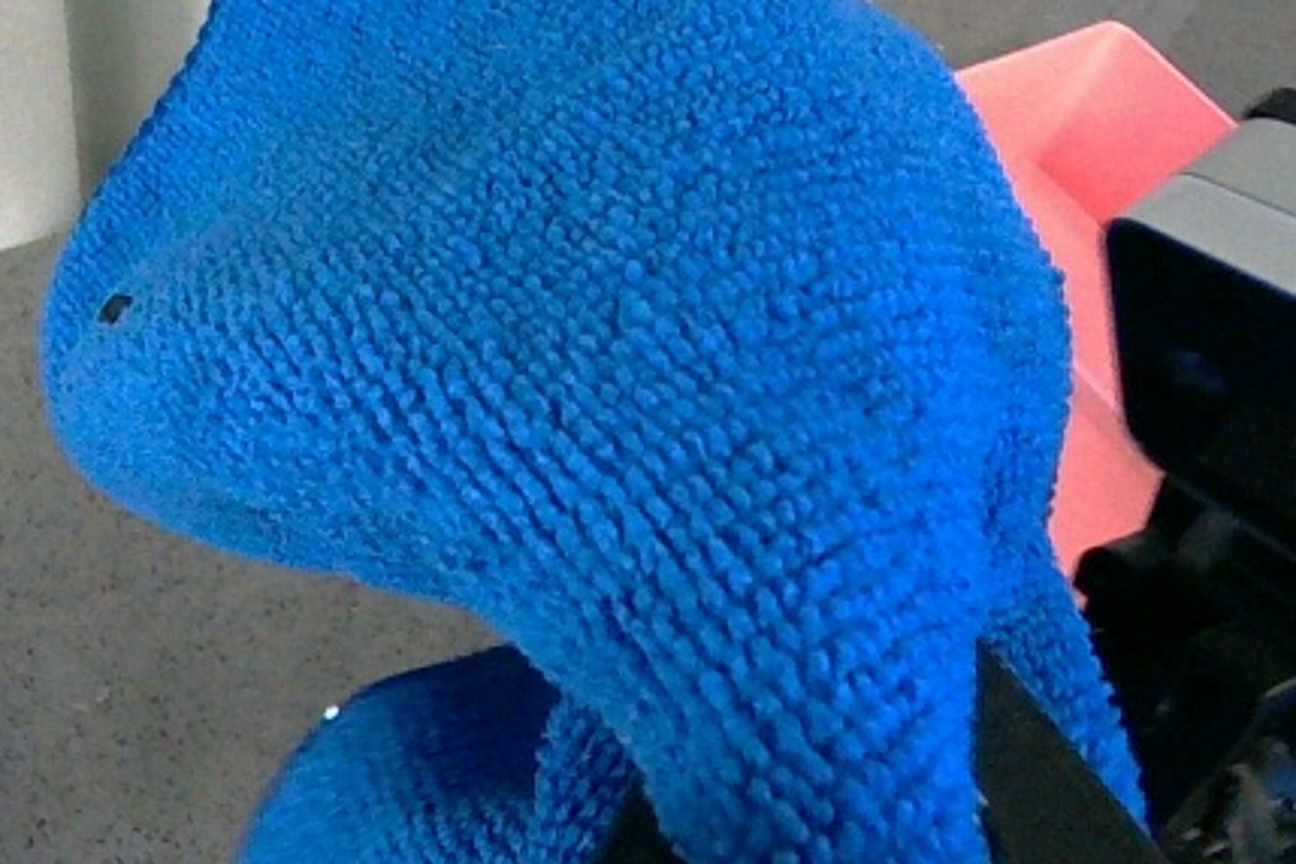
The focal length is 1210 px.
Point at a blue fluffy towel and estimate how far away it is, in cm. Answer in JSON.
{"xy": [551, 270], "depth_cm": 8.3}
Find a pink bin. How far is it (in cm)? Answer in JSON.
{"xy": [1095, 119], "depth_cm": 72.1}
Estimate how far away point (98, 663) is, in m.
0.40
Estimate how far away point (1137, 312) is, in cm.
15.0
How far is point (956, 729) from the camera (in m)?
0.07
